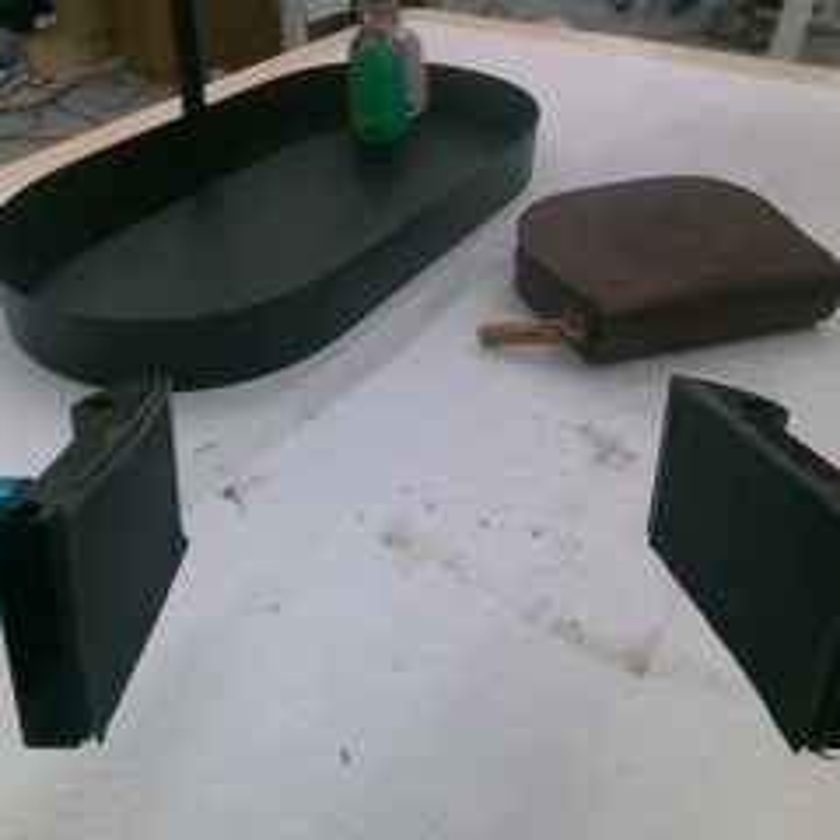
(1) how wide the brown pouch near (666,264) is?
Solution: Somewhere near 110mm.
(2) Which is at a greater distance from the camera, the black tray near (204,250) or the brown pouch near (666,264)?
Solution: Looks like the black tray.
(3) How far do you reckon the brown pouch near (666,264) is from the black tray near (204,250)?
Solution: The distance is about 191mm.
